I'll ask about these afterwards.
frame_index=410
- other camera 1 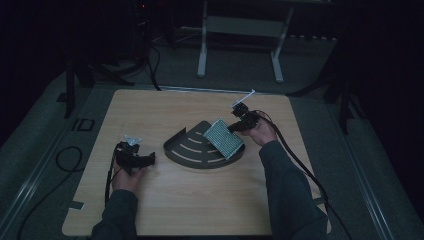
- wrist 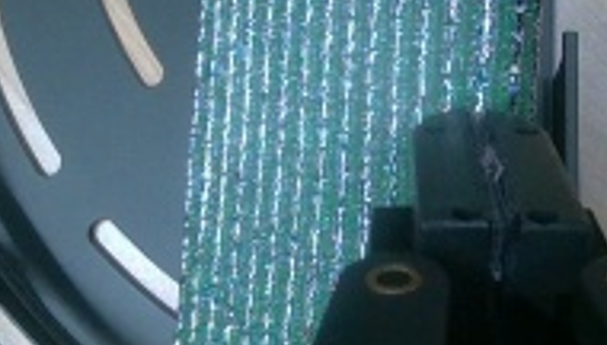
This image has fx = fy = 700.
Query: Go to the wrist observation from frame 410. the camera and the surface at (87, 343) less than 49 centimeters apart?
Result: Yes.
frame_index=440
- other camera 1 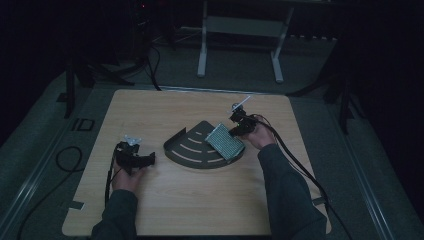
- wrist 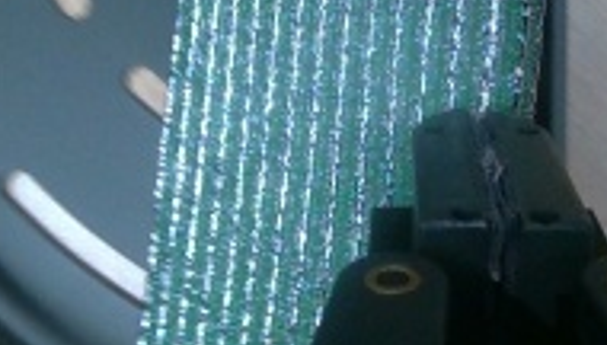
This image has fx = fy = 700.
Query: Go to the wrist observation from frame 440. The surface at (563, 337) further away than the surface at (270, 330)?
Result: No.
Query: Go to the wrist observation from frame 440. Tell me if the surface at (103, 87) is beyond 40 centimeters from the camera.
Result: No.
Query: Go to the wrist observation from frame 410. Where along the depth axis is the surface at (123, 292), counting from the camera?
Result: About 20.8 centimeters.
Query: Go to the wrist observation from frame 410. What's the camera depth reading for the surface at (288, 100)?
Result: About 16.7 centimeters.
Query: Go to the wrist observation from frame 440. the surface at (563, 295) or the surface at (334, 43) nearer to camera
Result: The surface at (563, 295).
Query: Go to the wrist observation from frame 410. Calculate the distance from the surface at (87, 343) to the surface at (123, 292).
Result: About 1.7 centimeters.
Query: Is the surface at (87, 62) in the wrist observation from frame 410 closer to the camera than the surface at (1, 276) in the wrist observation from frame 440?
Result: No.
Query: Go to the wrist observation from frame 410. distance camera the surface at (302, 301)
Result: About 16.0 centimeters.
